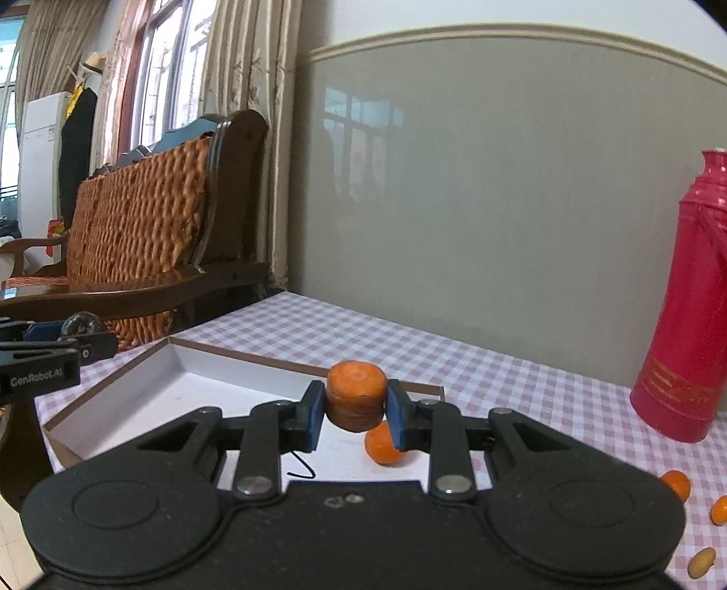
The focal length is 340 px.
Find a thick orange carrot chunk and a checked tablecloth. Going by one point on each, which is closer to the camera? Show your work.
Thick orange carrot chunk: pixel (356, 399), depth ≈ 12.6 cm
Checked tablecloth: pixel (523, 390), depth ≈ 39.3 cm
Compare the depths: 12.6 < 39.3
Closer to the camera: thick orange carrot chunk
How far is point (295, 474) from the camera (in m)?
0.252
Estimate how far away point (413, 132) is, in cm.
53.2
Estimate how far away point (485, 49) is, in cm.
41.3
